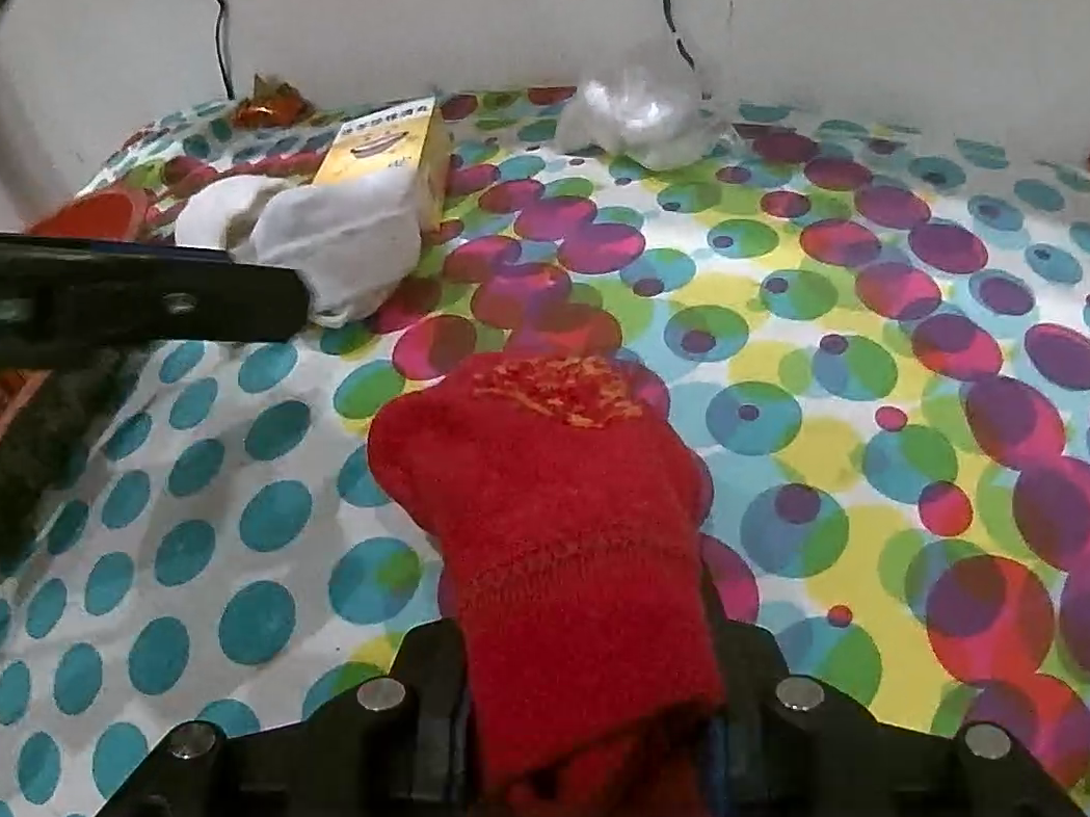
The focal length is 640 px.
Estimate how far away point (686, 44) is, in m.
0.278
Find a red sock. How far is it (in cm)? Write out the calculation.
Position in the image: (557, 494)
Edge pixels: (457, 616), (697, 529)
Span in pixels = √((697 − 457)² + (616 − 529)²) = 255 px
Real span ≈ 3.7 cm
Distance from the camera = focal length × real span ÷ span in pixels = 640 × 3.7 ÷ 255 = 9.3 cm
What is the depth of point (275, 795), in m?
0.064
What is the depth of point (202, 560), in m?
0.160
